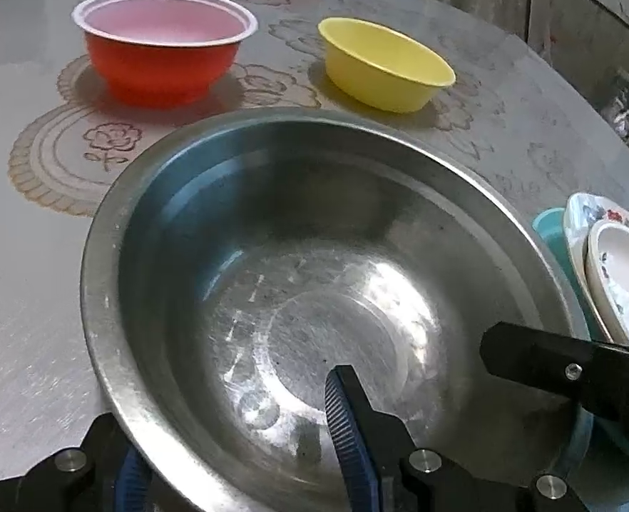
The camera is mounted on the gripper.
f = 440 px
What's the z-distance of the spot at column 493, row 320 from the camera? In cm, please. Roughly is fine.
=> 17 cm
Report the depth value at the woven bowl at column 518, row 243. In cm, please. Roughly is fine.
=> No woven bowl visible
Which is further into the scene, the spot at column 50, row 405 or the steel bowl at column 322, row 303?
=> The steel bowl at column 322, row 303
